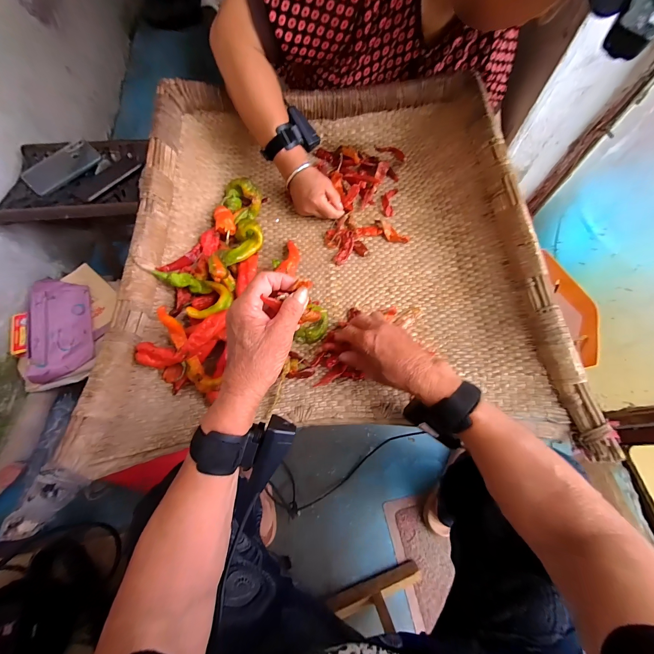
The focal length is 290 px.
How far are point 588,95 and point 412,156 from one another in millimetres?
428

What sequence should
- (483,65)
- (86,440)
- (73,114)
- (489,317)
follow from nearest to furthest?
1. (86,440)
2. (489,317)
3. (483,65)
4. (73,114)

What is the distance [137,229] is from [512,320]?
0.582 metres

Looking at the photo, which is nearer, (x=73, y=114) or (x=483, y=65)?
(x=483, y=65)

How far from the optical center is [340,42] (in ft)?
1.529

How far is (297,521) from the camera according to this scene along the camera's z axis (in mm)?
684

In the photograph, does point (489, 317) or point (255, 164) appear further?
point (255, 164)

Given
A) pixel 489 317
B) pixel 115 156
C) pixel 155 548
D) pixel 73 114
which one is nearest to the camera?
pixel 155 548

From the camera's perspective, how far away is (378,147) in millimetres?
631

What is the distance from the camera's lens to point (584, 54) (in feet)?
1.798

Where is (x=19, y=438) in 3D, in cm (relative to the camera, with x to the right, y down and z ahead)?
(-69.5, 25.1, 65.4)

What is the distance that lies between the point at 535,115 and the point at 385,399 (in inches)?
29.08

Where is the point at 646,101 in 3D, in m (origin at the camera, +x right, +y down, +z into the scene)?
(0.680, -0.480, 0.616)

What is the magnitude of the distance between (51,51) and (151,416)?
1269mm

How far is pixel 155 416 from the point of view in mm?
380

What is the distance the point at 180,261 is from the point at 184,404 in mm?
225

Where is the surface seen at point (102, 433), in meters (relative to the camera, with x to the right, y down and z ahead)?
(-0.268, 0.127, 0.346)

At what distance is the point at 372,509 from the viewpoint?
69.5 centimetres

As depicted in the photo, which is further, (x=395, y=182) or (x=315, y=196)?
(x=395, y=182)

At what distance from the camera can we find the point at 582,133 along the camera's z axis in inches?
28.73

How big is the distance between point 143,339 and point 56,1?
1326 millimetres

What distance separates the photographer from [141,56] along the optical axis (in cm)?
145.0

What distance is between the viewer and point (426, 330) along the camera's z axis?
0.473m
